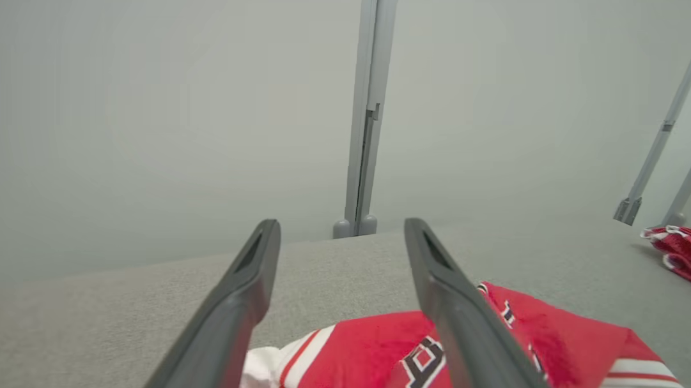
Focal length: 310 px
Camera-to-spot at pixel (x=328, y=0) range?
about 21 inches
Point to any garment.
(x=357, y=364)
